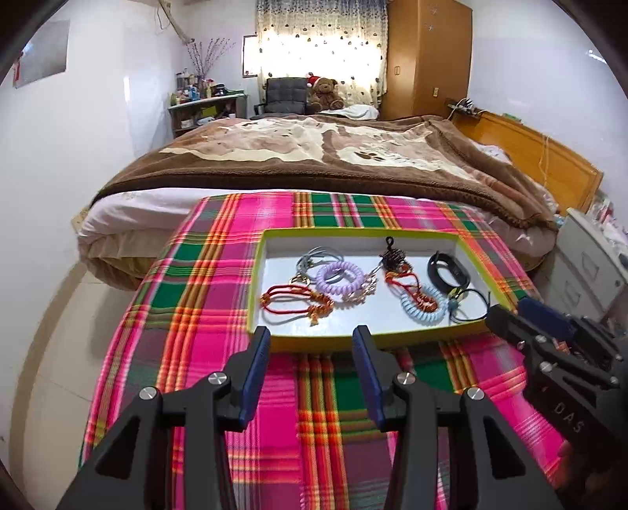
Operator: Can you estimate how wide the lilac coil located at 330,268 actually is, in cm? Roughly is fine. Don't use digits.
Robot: five centimetres
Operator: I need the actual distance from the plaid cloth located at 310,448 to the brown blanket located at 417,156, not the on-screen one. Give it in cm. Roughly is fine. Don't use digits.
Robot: one hundred twenty centimetres
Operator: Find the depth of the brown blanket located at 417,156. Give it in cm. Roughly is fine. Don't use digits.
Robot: ninety-nine centimetres
